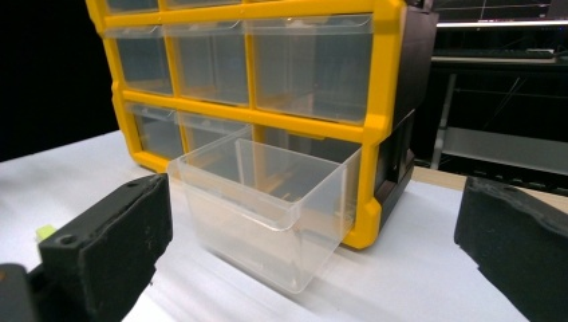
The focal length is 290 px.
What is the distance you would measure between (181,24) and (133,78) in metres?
0.150

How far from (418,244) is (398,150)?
0.304 ft

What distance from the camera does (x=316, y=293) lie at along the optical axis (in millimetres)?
233

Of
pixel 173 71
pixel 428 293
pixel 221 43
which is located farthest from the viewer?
pixel 173 71

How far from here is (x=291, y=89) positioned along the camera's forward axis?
0.860ft

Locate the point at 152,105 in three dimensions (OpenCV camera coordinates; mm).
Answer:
(-176, -74, 389)

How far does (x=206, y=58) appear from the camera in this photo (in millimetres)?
310

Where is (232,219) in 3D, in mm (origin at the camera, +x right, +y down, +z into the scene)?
(-37, 42, 210)

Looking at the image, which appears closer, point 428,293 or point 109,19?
point 428,293

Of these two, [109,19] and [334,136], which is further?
[109,19]

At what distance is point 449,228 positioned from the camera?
0.301 m

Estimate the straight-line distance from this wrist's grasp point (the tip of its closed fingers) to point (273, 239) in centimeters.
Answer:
9.0

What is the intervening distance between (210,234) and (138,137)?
287 millimetres

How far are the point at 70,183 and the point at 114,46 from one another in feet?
0.678

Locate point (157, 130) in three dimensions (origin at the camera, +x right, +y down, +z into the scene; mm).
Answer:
(-182, -43, 418)

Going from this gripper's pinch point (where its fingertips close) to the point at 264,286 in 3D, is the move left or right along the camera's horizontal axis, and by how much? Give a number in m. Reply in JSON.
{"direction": "left", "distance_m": 0.024}

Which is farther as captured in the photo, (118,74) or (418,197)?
(118,74)

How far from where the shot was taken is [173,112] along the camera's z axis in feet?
1.191

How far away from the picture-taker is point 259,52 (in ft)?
0.879

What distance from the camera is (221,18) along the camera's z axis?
0.867 feet

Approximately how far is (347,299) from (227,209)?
118mm

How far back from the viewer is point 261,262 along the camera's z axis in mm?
210

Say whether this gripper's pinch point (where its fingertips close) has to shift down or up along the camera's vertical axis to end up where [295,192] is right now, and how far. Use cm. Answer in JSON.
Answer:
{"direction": "down", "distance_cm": 2.2}

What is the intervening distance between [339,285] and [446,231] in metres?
0.137

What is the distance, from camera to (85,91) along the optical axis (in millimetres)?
837

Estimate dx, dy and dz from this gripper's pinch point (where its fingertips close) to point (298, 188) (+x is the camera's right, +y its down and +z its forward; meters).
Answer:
(0.004, 0.018, 0.145)

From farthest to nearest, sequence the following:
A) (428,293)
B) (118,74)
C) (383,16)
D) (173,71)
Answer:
(118,74), (173,71), (428,293), (383,16)
